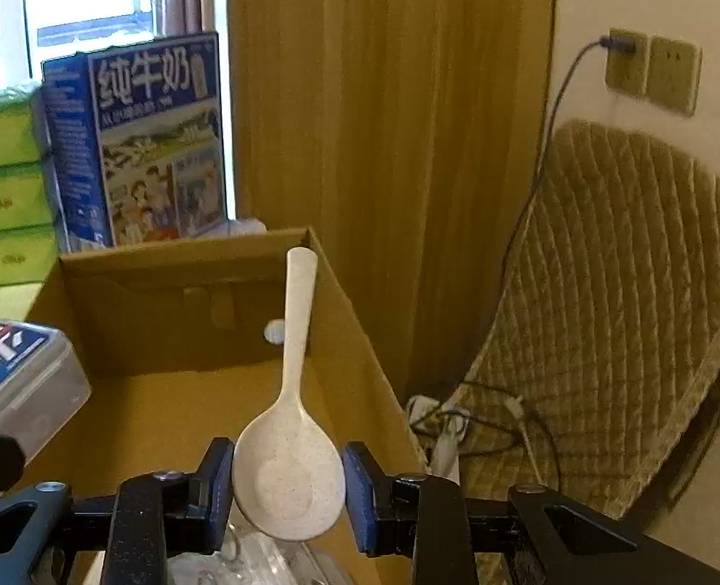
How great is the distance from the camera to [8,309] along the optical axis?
0.541 meters

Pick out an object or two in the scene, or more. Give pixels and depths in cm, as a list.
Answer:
- pale spoon [290, 467]: 12.7 cm

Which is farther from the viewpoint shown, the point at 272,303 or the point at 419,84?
the point at 419,84

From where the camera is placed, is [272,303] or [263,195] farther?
[263,195]

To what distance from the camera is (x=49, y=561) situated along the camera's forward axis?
61 mm

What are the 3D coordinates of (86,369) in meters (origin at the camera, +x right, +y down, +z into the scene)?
(-0.244, 0.068, 0.433)

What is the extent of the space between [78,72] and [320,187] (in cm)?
39.7

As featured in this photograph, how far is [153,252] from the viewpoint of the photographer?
1.323ft

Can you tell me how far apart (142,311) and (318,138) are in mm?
421

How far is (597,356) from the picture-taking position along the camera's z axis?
2.150 feet

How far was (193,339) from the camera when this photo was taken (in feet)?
1.482

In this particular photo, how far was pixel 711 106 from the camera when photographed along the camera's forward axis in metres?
0.505

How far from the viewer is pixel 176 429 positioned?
0.405m

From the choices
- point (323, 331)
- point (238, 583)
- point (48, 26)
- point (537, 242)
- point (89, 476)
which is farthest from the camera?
point (48, 26)

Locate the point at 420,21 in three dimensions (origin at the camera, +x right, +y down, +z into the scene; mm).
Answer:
(97, -390, 704)

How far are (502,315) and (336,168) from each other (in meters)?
0.352

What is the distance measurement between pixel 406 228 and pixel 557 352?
311 mm

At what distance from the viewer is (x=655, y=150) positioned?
0.559m
